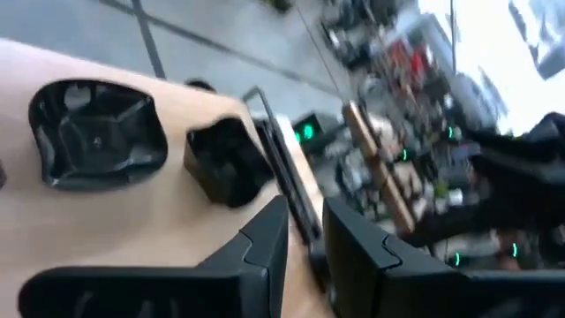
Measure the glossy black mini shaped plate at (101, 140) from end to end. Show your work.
Physical size: about 9.0 cm
Opposite edges: (37, 145), (157, 118)
Apparent size = sqrt((157 - 37)^2 + (145 - 118)^2) = 123 px
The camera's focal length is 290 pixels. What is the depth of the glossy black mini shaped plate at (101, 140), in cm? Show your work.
Depth = focal length * physical size / apparent size = 290 * 9.0 / 123 = 21.2 cm
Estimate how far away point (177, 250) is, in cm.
23.8
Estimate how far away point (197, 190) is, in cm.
28.2
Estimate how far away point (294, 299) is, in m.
0.549
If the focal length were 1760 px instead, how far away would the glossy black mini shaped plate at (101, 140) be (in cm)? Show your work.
Depth = focal length * physical size / apparent size = 1760 * 9.0 / 123 = 128.8 cm
